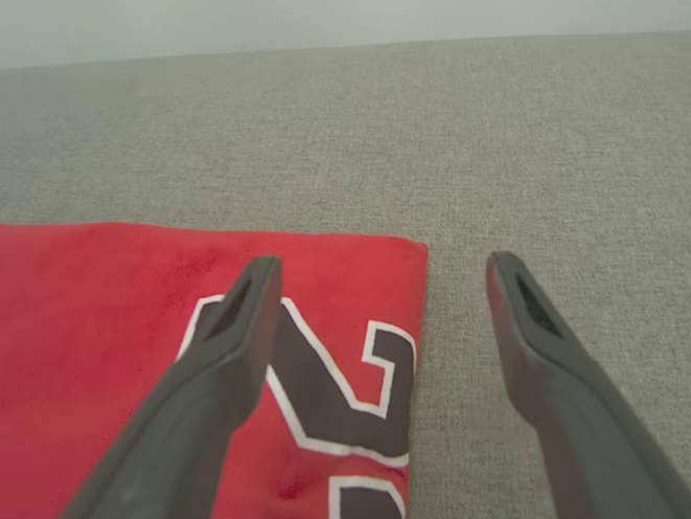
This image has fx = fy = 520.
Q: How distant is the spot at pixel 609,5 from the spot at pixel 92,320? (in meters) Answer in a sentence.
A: They're about 0.510 m apart.
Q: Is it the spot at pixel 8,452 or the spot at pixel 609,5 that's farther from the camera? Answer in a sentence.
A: The more distant is the spot at pixel 609,5.
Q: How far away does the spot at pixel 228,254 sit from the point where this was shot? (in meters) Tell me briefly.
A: Roughly 0.181 m.
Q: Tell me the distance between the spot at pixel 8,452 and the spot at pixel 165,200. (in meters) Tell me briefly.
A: Roughly 0.135 m.
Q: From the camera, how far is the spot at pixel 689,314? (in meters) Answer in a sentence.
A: The spot at pixel 689,314 sits about 0.167 m away.
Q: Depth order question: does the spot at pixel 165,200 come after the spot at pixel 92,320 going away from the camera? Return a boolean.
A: true
